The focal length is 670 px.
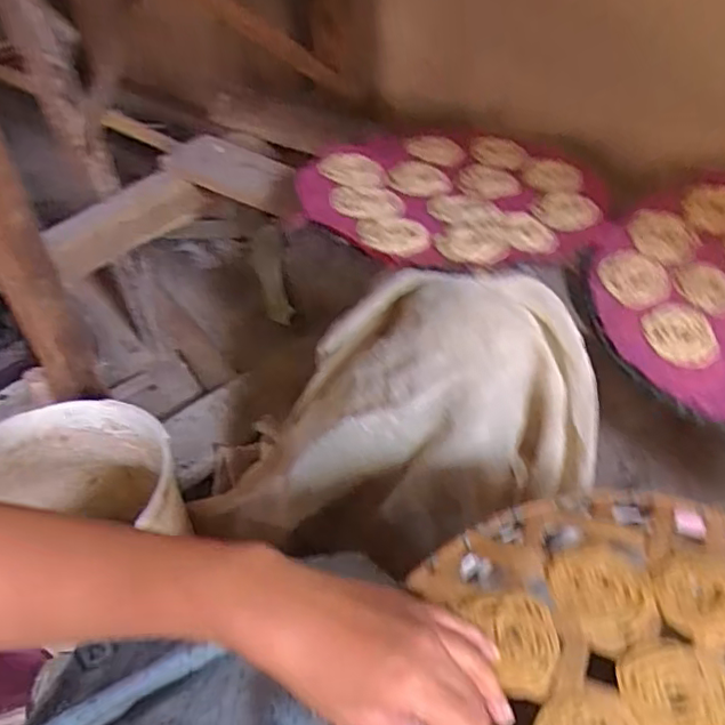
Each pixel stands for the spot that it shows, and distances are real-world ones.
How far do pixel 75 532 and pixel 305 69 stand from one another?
950 mm

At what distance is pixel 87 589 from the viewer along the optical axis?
0.353 metres

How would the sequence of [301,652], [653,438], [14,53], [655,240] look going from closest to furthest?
[301,652] → [655,240] → [14,53] → [653,438]

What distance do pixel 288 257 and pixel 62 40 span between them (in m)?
0.667

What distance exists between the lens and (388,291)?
0.710 meters

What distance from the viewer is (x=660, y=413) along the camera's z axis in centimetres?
105.1

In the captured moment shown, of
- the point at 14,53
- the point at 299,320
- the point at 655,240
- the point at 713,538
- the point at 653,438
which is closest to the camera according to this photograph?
the point at 713,538

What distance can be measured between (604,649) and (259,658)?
219 millimetres

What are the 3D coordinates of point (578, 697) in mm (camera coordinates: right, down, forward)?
(131, 203, 377)

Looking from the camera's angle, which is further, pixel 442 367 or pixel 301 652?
pixel 442 367

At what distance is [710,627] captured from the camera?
0.402 meters

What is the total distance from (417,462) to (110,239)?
475mm

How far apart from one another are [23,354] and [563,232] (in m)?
0.755

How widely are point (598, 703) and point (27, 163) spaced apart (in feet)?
3.271

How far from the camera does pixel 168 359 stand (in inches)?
48.05

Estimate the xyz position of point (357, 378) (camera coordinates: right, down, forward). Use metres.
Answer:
(-0.002, 0.019, 0.708)

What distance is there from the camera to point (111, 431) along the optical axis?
2.625 feet

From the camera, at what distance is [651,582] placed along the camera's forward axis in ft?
1.403

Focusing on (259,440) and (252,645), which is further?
(259,440)

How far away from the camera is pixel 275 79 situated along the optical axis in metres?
1.192

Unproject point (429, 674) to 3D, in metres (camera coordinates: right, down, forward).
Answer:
(0.034, 0.157, 0.321)

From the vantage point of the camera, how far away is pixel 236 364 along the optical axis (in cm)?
125.2

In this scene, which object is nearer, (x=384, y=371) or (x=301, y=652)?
(x=301, y=652)
